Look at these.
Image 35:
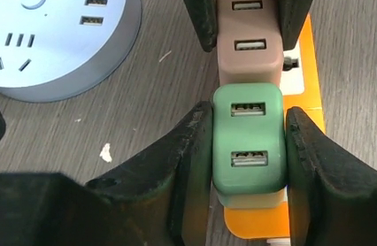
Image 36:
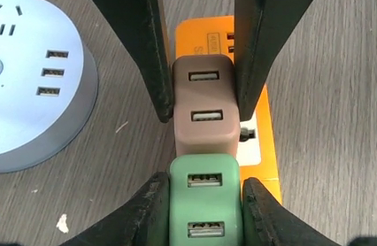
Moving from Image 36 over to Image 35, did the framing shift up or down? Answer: down
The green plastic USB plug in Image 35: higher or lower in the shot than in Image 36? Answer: higher
